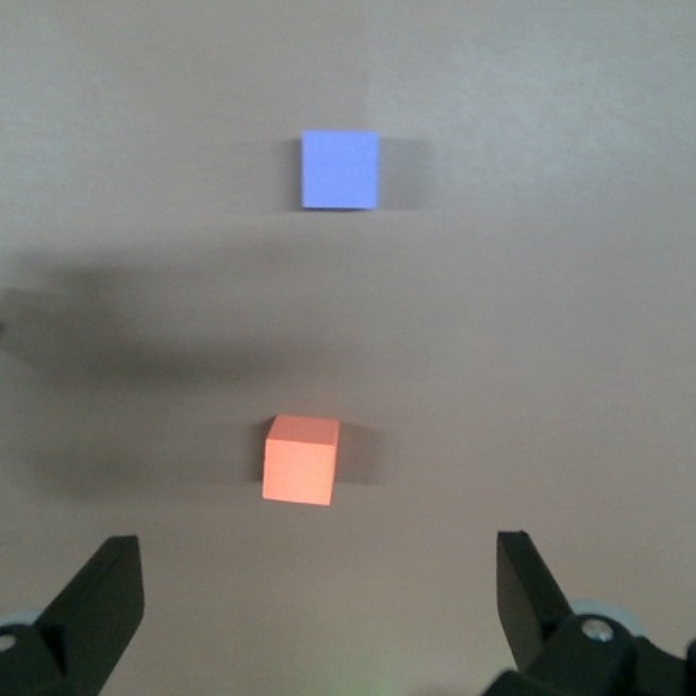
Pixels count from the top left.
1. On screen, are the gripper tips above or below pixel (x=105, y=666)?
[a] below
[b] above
[b] above
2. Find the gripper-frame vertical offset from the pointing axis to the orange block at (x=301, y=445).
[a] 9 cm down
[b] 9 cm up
[a] 9 cm down
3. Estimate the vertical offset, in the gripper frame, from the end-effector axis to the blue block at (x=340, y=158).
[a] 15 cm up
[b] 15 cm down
[a] 15 cm up
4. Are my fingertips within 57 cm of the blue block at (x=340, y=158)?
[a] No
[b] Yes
[b] Yes
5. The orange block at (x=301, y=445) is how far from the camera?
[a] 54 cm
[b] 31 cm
[a] 54 cm
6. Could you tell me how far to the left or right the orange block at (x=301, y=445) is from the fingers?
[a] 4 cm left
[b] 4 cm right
[a] 4 cm left
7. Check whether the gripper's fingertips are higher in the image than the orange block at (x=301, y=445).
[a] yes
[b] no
[b] no
